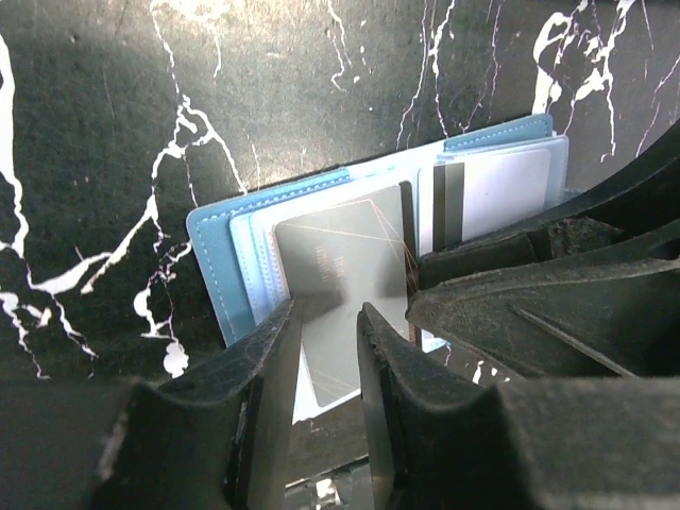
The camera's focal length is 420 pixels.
Relative to the camera, the grey card located at <340, 256> sits at a depth of 0.154 meters.
In this image, the depth of the pale striped card located at <499, 191> is roughly 0.173 meters.
A straight line from the grey card located at <340, 256> to the pale striped card located at <499, 191> would be 0.075 meters long.
From where the picture was taken, the point at <52, 310> is about 0.124 meters away.
The z-distance from the camera to the point at <114, 145> is 0.115 meters.
Of the point at <54, 91> and the point at <442, 258>, the camera is farther from the point at <442, 258>.
